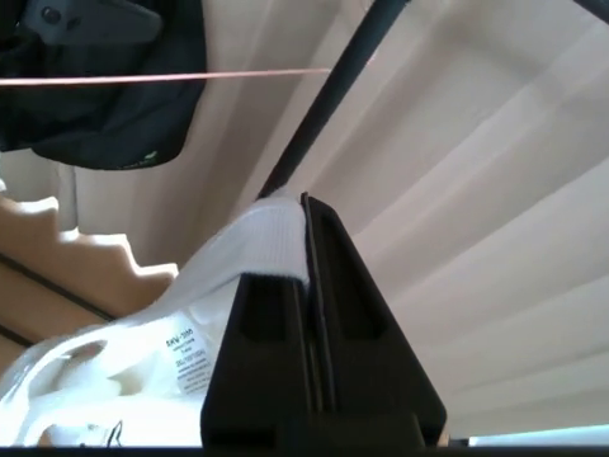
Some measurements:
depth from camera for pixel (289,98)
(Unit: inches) ~27.4 inches
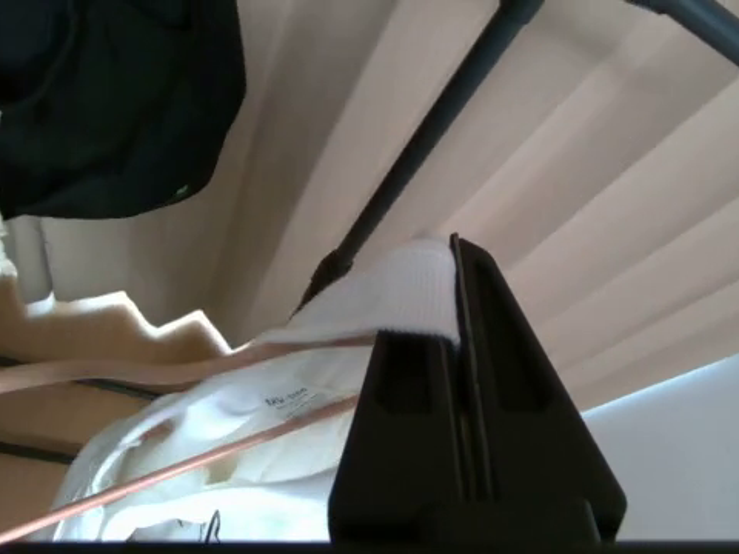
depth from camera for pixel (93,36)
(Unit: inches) ~16.5 inches
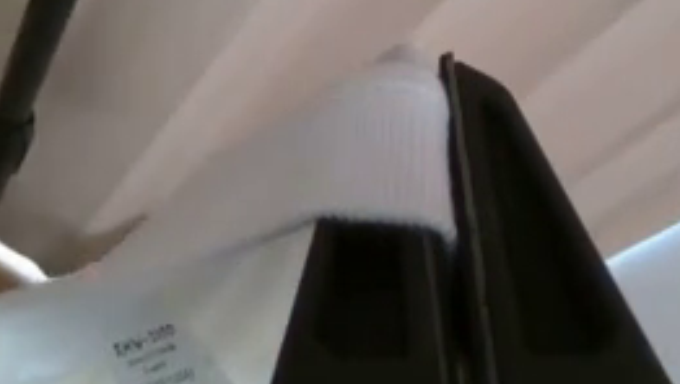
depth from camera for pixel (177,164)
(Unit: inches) ~43.7 inches
